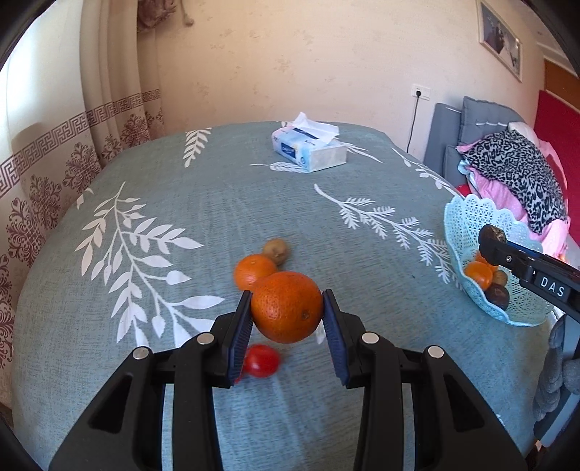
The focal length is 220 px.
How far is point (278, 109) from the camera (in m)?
1.00
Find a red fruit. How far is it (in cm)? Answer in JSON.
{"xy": [262, 360], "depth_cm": 14.2}
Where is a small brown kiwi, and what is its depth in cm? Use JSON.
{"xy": [276, 249], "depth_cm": 21.9}
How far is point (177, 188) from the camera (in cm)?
32.7
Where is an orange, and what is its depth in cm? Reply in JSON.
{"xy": [286, 300], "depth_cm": 10.0}
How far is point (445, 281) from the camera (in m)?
0.21
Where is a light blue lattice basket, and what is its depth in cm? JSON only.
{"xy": [466, 216], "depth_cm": 25.0}
